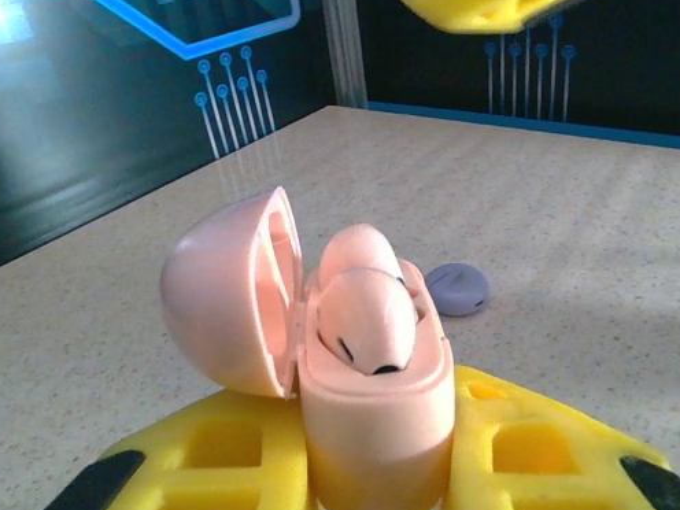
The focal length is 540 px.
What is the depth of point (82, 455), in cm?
32.5
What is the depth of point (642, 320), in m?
0.371
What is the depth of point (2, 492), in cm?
30.8
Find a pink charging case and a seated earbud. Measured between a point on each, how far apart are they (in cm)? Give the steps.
Pink charging case: pixel (237, 296), depth ≈ 6.0 cm
Seated earbud: pixel (365, 307), depth ≈ 6.7 cm
Difference in the image plane ≈ 1.4 cm
Depth difference = 6.7 - 6.0 = 0.7 cm
Distance = √(difference in the image plane² + depth difference²) = √(1.4² + 0.7²) = 1.6 cm
